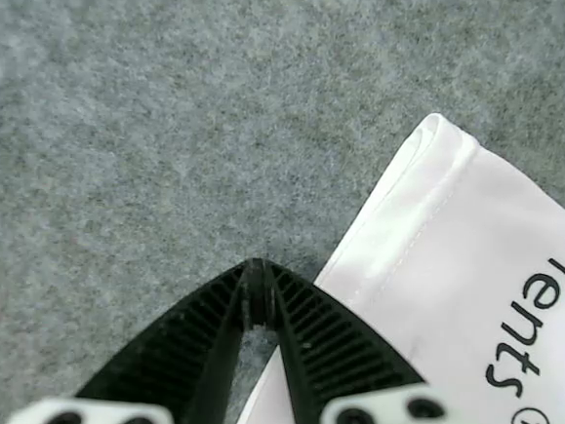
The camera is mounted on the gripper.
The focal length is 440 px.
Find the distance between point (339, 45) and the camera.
approx. 15 cm

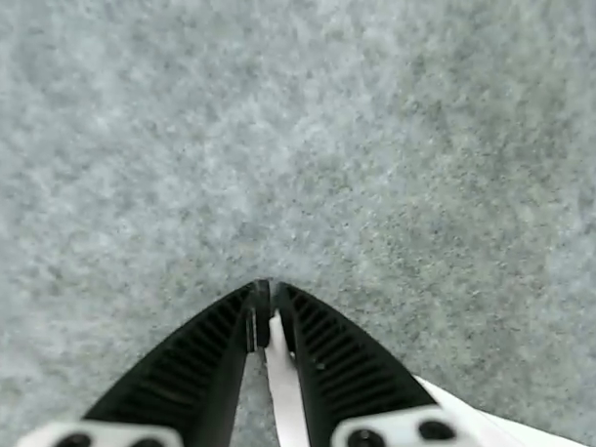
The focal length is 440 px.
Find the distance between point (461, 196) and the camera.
approx. 12 cm

